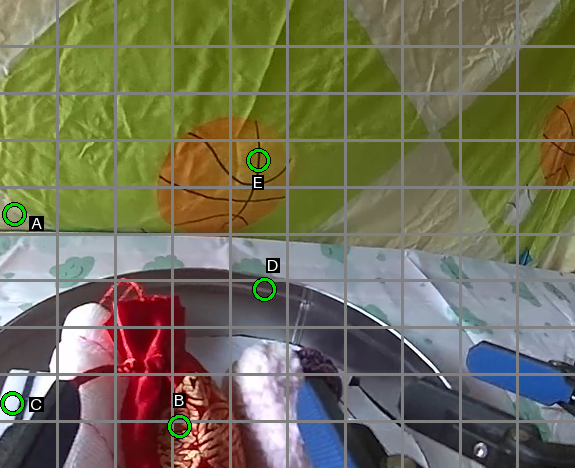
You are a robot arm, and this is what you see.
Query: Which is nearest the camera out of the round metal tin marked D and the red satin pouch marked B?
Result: the red satin pouch
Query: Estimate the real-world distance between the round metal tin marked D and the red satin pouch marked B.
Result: 13.9 centimeters
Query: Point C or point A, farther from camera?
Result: point A
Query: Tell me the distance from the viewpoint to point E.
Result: 42.0 centimeters
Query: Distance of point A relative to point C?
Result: 33.1 centimeters
